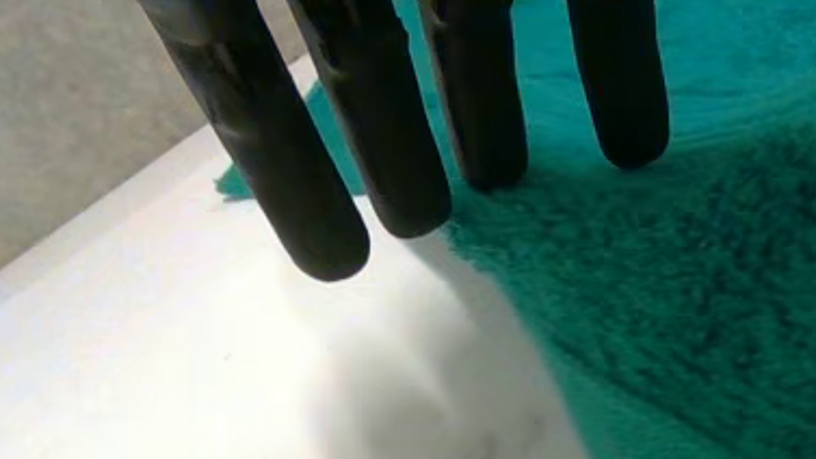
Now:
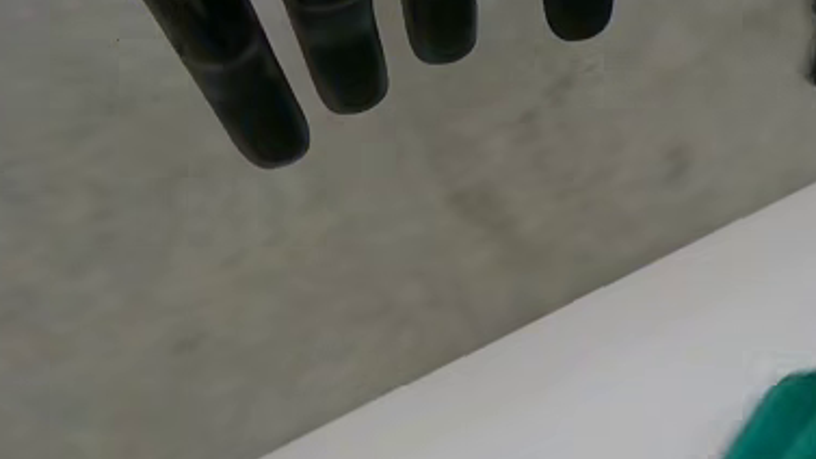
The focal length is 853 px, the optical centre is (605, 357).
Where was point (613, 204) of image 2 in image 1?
out of view
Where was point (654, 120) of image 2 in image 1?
out of view
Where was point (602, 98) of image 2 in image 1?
out of view
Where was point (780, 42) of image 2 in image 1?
out of view
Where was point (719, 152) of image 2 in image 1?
out of view
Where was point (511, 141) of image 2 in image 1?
out of view
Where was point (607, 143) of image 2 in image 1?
out of view
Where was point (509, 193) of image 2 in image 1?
out of view
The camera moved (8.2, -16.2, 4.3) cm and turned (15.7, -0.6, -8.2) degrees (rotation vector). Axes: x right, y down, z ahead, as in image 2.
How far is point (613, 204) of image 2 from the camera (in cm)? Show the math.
In image 1: out of view, so can't triangulate
Depth ≈ 72.9 cm
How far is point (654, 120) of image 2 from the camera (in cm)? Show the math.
In image 1: out of view, so can't triangulate
Depth ≈ 72.9 cm
